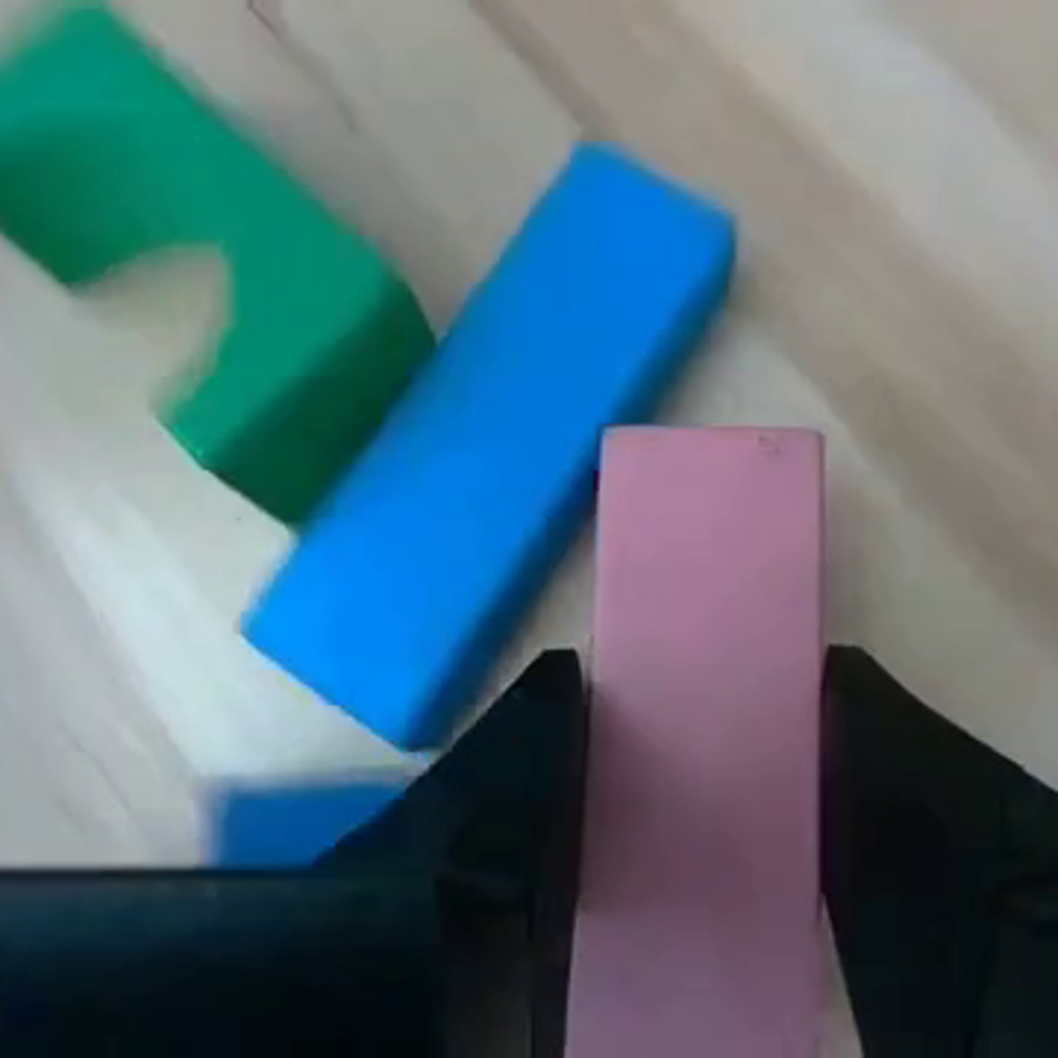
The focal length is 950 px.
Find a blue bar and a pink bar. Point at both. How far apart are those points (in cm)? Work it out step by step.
Blue bar: pixel (442, 527), depth ≈ 11.3 cm
Pink bar: pixel (697, 965), depth ≈ 9.1 cm
Difference across the image ≈ 5.1 cm
Depth difference = 11.3 − 9.1 = 2.2 cm
Straight-line distance = √(difference across the image² + depth difference²) = √(5.1² + 2.2²) = 5.6 cm
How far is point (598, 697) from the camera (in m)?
0.10
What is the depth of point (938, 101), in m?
0.14
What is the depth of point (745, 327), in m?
0.13
